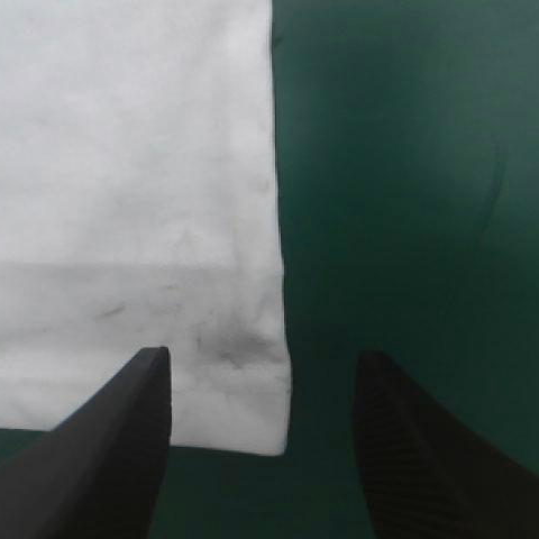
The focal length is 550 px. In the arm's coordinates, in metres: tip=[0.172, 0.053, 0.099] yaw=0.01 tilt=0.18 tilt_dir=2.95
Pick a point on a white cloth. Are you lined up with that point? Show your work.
White cloth: pixel (89, 201)
Where the gripper would land: (277, 337)
Offset right in the picture ≈ -0.049 m
Offset up in the picture ≈ 0.033 m
Picture right, in the arm's axes = (cos(yaw), sin(yaw)) = (cos(0.01), sin(0.01)) = (1.000, 0.010)
Picture up, in the arm's axes = (-sin(yaw), cos(yaw)) = (-0.010, 1.000)
Move = offset right × picture right + offset up × picture up = -0.049 × (1.000, 0.010) + 0.033 × (-0.010, 1.000) = (-0.049, 0.033) m
Target = tip + move = (0.172, 0.053) + (-0.049, 0.033) = (0.123, 0.086) m
Distance to move = √((-0.049)² + 0.033²) = 0.059 m
Lined up (within 0.02 m)? 0.059 ≥ 0.02, so no
